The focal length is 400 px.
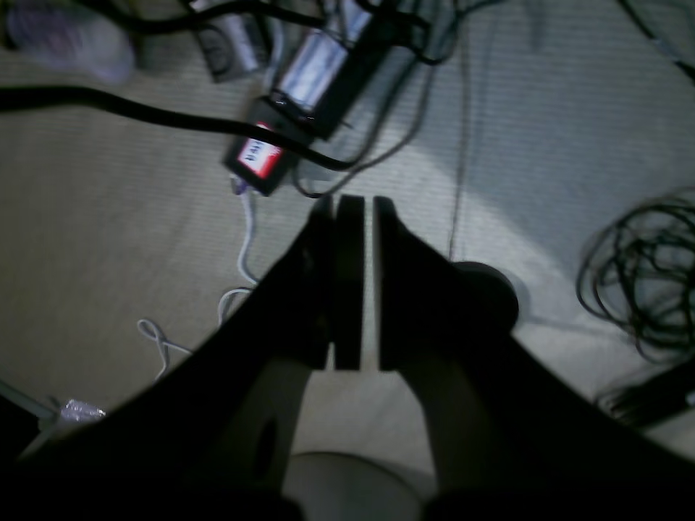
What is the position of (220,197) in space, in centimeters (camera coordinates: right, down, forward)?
(-24.1, -12.1, 76.7)

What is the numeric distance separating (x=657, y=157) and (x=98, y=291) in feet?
3.697

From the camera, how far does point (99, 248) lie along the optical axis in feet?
2.918

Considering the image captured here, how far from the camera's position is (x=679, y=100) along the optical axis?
1.680 feet

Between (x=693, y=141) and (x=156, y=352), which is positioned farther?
(x=156, y=352)

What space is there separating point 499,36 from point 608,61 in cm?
14.6

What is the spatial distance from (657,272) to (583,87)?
1.086 ft

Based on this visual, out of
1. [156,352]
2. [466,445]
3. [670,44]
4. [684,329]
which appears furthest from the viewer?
[156,352]

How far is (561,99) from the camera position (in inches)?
21.16

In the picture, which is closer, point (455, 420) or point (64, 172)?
point (455, 420)

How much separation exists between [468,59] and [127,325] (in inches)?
37.12

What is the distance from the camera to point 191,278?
0.880 meters

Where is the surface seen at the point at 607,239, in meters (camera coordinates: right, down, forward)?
(0.414, -0.034, 0.616)

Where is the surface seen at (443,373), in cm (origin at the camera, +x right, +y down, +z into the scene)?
(1.7, 2.0, 6.9)

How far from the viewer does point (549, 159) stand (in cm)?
57.5

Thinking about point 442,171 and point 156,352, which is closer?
point 442,171

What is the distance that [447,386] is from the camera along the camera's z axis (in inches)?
2.69

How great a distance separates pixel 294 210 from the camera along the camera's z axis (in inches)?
28.86

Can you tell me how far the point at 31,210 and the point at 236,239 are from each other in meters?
0.471

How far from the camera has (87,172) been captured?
808mm

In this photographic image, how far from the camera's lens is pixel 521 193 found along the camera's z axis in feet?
1.991

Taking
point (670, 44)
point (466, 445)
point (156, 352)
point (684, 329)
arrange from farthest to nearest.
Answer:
point (156, 352) → point (684, 329) → point (670, 44) → point (466, 445)

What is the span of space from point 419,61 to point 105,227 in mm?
719
